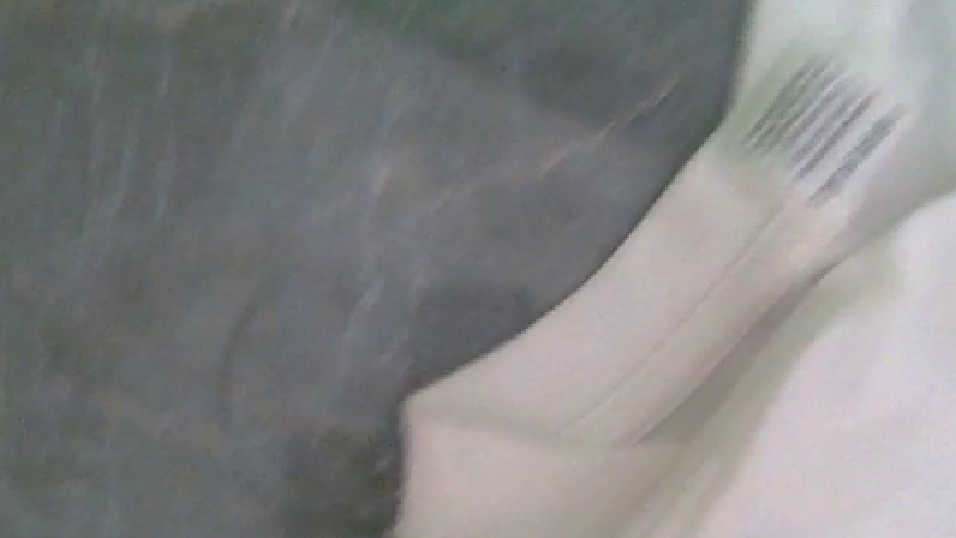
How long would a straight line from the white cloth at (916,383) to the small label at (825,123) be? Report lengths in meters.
They're about 0.053 meters apart.
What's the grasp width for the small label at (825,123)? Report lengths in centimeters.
Looks like 2.3 centimeters.
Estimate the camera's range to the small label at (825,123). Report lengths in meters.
Maybe 0.181 meters.
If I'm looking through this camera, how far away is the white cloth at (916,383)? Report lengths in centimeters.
Maybe 18.2 centimeters.
